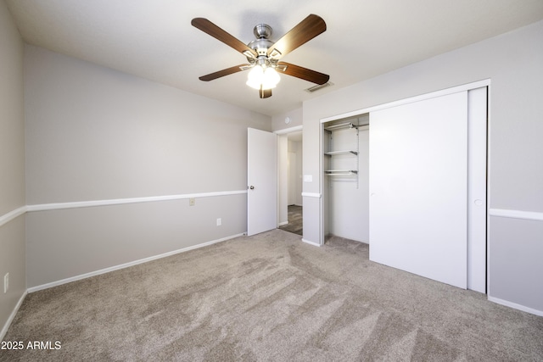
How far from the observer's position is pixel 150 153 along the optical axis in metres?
2.76

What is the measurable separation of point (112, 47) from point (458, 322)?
13.2ft

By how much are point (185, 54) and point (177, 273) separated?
8.17ft

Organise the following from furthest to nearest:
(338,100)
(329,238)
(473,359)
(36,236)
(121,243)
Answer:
(329,238) → (338,100) → (121,243) → (36,236) → (473,359)

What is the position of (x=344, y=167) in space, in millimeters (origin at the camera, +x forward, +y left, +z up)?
(3680, -1335, 250)

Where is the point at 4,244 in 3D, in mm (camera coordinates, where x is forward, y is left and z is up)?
(1514, 2019, -482)

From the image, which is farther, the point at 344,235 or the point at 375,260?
the point at 344,235

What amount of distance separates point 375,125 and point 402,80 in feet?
1.90

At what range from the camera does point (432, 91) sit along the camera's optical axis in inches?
87.0

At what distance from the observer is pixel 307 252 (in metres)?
3.05

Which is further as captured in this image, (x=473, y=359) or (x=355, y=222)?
(x=355, y=222)

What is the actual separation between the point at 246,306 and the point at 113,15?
2.70 meters

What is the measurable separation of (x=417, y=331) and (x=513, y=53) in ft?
8.28

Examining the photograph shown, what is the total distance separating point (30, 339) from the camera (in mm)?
1427

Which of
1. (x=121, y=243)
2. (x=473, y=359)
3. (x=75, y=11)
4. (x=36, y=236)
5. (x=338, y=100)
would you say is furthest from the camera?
(x=338, y=100)

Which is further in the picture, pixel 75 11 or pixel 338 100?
pixel 338 100

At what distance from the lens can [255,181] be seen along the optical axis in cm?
389

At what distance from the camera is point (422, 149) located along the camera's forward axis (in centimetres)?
230

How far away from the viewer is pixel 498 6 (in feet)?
5.01

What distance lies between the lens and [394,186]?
2525 mm

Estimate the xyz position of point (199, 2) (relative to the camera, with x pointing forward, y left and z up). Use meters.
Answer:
(1.50, 0.54, 1.34)

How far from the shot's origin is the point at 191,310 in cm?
175

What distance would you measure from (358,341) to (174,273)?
6.71 feet
